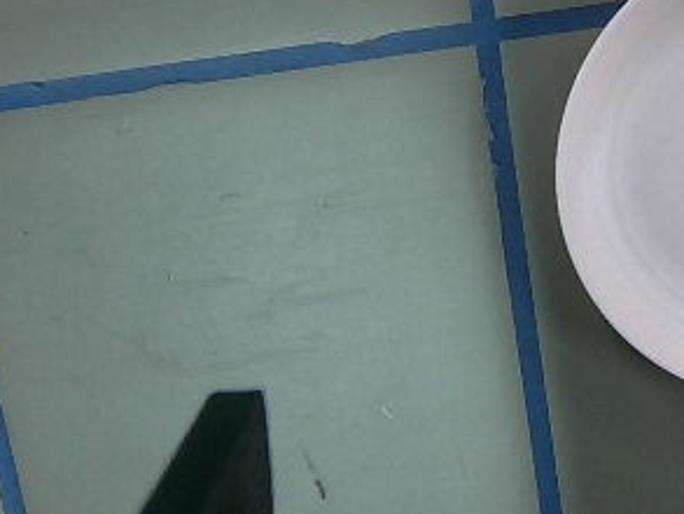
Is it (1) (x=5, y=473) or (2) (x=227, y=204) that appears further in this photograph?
(1) (x=5, y=473)

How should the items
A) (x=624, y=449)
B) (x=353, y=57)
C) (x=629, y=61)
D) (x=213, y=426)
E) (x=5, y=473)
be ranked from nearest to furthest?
1. (x=213, y=426)
2. (x=629, y=61)
3. (x=353, y=57)
4. (x=624, y=449)
5. (x=5, y=473)

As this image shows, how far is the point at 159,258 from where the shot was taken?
19.53 inches

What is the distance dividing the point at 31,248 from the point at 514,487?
23.8 centimetres

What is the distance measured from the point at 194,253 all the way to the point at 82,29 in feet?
0.347

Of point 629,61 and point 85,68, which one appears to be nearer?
point 629,61

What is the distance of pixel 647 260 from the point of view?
460mm

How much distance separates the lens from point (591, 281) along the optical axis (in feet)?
1.469

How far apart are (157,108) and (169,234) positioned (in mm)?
55

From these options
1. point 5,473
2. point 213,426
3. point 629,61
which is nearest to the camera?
point 213,426

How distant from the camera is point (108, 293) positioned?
504mm

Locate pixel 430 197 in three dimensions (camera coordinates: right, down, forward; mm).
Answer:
(38, -26, 473)

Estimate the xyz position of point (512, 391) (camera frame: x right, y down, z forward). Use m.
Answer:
(0.076, 0.060, 0.493)

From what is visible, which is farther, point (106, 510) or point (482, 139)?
point (106, 510)

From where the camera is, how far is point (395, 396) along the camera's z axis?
0.500 meters

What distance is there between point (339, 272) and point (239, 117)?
0.261 feet

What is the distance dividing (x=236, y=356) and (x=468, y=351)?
0.336ft

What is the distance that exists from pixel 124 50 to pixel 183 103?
0.033m

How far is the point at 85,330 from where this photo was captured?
0.510 metres

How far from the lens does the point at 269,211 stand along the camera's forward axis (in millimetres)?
484

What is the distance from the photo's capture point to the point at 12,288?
20.01 inches

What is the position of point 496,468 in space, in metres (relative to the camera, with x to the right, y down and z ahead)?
(0.070, 0.096, 0.504)

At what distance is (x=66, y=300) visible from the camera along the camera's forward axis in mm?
507
